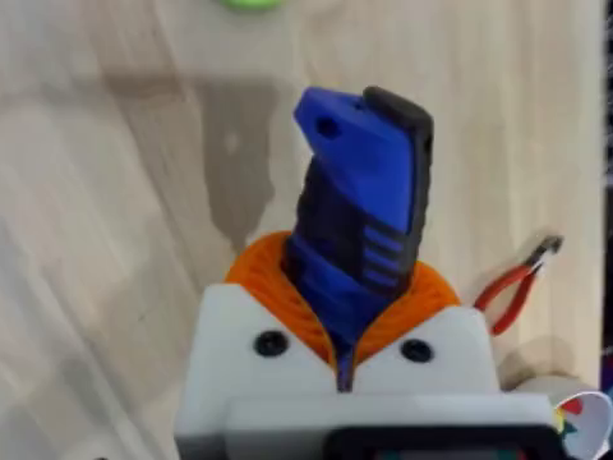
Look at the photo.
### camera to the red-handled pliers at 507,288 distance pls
~0.517 m

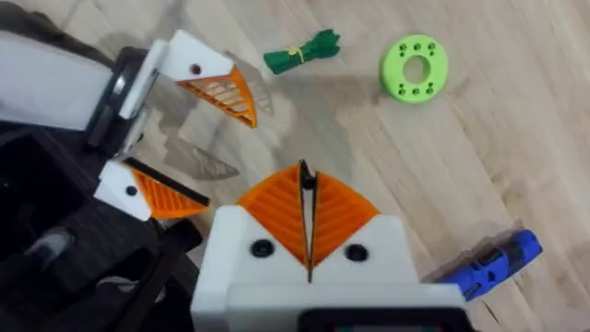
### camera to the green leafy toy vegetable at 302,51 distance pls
~0.435 m

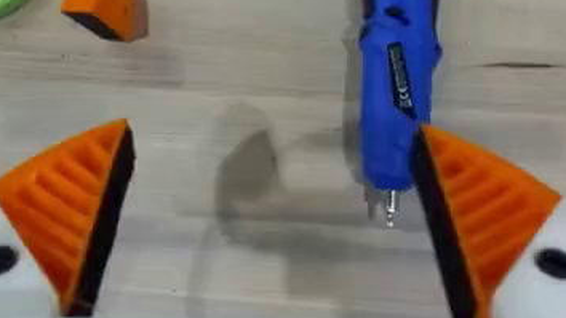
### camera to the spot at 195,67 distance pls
~0.421 m

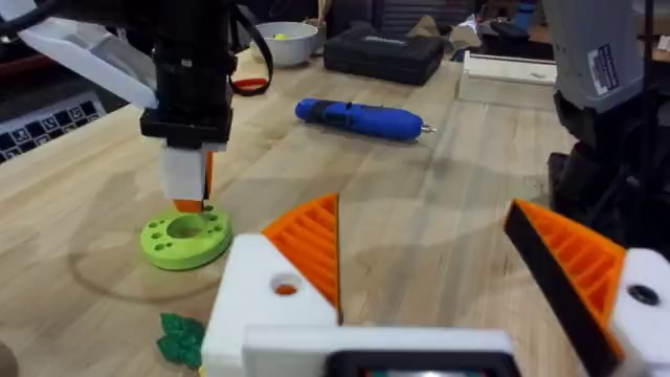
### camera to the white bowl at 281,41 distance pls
~0.792 m

